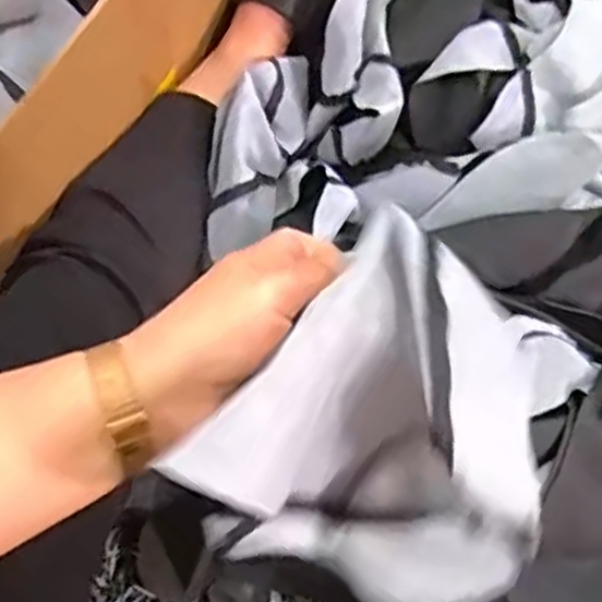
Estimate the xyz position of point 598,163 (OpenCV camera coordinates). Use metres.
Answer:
(0.238, -0.111, 0.656)

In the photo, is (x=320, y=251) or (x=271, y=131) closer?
(x=320, y=251)

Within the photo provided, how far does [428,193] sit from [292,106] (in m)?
0.157

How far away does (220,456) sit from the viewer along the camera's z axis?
0.994ft

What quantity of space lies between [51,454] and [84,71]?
0.343m

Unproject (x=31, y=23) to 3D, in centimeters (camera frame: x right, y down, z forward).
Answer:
(-21.8, -22.4, 65.3)

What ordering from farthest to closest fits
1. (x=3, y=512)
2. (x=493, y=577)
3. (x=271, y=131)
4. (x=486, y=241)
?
1. (x=271, y=131)
2. (x=486, y=241)
3. (x=493, y=577)
4. (x=3, y=512)

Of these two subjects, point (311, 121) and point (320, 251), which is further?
point (311, 121)

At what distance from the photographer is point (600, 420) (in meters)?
0.607

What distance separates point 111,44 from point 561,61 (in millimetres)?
414

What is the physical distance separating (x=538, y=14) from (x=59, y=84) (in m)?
0.480

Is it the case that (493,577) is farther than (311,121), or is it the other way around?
(311,121)

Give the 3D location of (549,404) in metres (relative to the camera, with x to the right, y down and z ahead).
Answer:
(0.185, 0.077, 0.613)

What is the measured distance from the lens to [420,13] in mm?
800

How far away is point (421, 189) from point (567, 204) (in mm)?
123

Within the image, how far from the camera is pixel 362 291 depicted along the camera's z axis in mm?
363

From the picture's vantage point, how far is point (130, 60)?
64.2cm

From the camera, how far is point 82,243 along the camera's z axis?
590 millimetres

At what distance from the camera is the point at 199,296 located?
367 mm

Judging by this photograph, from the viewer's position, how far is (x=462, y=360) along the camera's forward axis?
0.398m

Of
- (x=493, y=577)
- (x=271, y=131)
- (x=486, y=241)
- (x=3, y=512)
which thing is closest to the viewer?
(x=3, y=512)

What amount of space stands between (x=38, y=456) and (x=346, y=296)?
0.142 meters

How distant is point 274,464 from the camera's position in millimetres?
317
